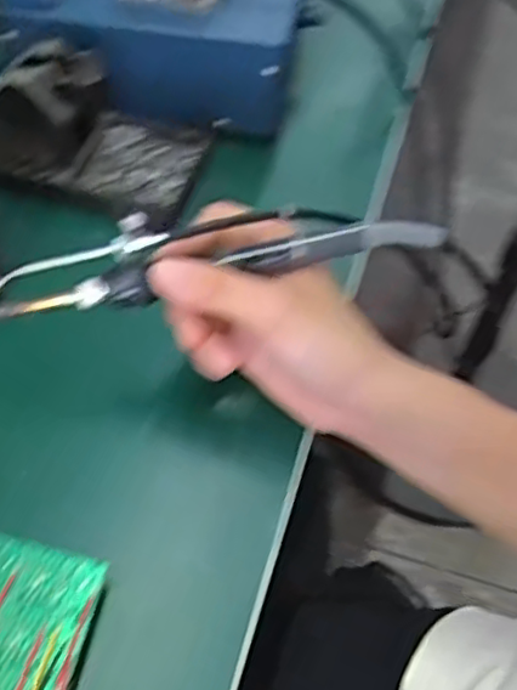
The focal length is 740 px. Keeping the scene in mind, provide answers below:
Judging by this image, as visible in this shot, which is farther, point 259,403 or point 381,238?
point 259,403

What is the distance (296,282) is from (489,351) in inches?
39.97

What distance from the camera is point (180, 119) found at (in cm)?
48.2

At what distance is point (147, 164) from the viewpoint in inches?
18.32

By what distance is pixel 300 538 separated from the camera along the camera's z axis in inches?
45.63

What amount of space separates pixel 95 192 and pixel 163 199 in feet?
0.142

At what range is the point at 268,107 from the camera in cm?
47.4

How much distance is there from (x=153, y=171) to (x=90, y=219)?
0.051 m

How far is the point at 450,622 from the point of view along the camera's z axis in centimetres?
44.9

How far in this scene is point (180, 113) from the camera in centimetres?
48.0

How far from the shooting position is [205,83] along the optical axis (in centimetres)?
46.3

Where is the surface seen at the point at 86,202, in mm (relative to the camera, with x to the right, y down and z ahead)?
(-104, -85, 442)

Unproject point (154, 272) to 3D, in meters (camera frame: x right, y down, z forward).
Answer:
(-0.046, -0.031, 0.324)

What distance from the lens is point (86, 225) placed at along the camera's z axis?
0.444 meters

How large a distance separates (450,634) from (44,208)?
0.349 m

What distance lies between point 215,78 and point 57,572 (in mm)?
307

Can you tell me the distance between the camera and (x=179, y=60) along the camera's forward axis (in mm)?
453

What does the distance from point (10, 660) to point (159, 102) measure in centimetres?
34.4

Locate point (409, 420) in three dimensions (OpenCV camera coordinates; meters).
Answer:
(0.067, 0.035, 0.345)
